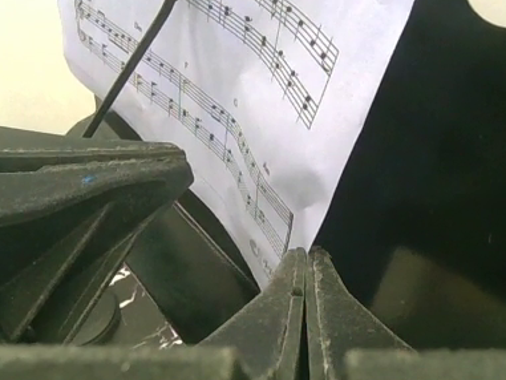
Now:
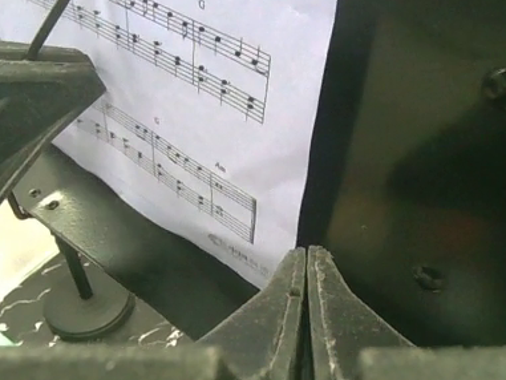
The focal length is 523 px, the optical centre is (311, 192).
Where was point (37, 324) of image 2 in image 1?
hidden
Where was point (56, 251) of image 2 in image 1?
hidden
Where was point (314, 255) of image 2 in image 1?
on the gripper
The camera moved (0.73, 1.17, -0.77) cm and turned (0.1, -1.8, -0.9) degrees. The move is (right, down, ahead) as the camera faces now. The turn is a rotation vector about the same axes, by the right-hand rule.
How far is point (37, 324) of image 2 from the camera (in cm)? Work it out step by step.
Same point in image 1: hidden, so can't triangulate
Estimated depth ≈ 68.3 cm
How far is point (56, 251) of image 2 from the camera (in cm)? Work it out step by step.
Same point in image 1: hidden, so can't triangulate
Estimated depth ≈ 77.2 cm
